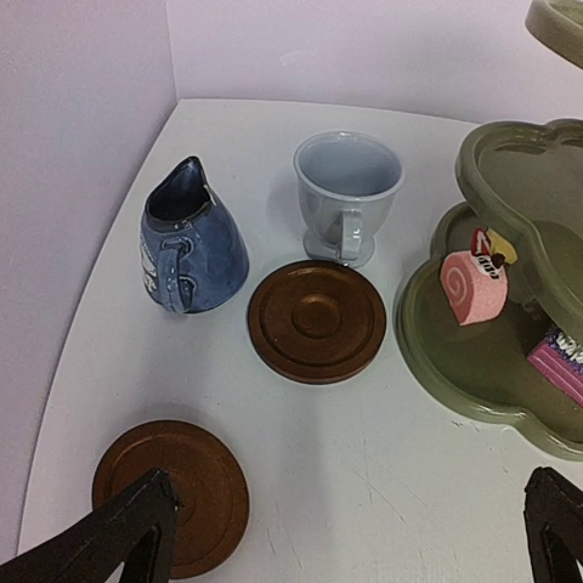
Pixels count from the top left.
Is the brown saucer at 318,321 located at a straight-line distance greater than 130 mm from the gripper's fingertips? Write 1 for yes and 0 for no. -> 1
In the photo, does the brown saucer at 318,321 lie right or left of the pink roll cake at 475,284? -> Left
